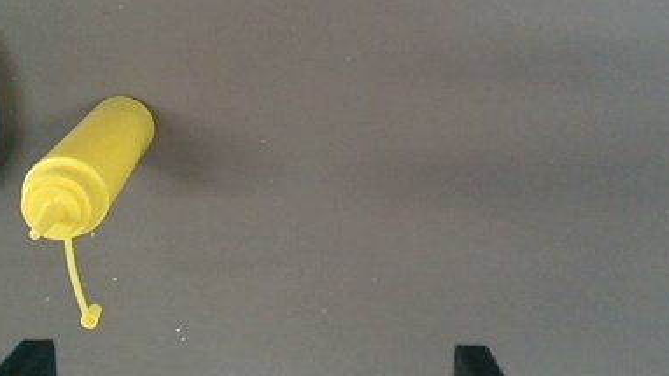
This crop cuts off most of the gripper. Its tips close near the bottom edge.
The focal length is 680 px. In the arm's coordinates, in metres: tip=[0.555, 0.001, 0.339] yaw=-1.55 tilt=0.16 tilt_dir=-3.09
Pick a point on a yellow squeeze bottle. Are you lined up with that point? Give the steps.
Yellow squeeze bottle: pixel (74, 184)
Spot straight below the gripper: (283, 70)
Error right in the picture ≈ -0.111 m
Error up in the picture ≈ -0.031 m
Picture right, in the arm's axes = (cos(yaw), sin(yaw)) = (cos(-1.55), sin(-1.55)) = (0.021, -1.000)
Picture up, in the arm's axes = (-sin(yaw), cos(yaw)) = (1.000, 0.021)
Move = error right · picture right + error up · picture up = -0.111 · (0.021, -1.000) + (-0.031) · (1.000, 0.021) = (-0.033, 0.110) m
New position = tip + move = (0.555, 0.001) + (-0.033, 0.110) = (0.522, 0.111) m
Distance to move = √((-0.033)² + 0.110²) = 0.115 m
Lined up (within 0.02 m)? 0.115 ≥ 0.02, so no
